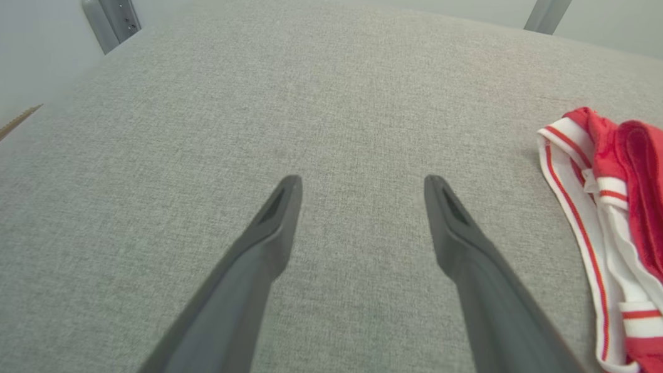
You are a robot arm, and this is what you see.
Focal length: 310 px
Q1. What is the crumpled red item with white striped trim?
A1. It is a piece of fabric that looks like a folded garment.

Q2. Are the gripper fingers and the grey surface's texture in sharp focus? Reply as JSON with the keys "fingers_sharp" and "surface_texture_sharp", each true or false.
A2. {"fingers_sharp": false, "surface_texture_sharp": true}

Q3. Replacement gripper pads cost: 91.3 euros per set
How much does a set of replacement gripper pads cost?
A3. 91.3 euros

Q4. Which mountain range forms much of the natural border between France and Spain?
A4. The Pyrenees form much of the border between France and Spain.

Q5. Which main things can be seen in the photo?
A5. Gripper fingers, grey surface, folded fabric item, pale walls, metal brackets

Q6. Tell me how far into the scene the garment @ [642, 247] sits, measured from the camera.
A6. 5.9 in

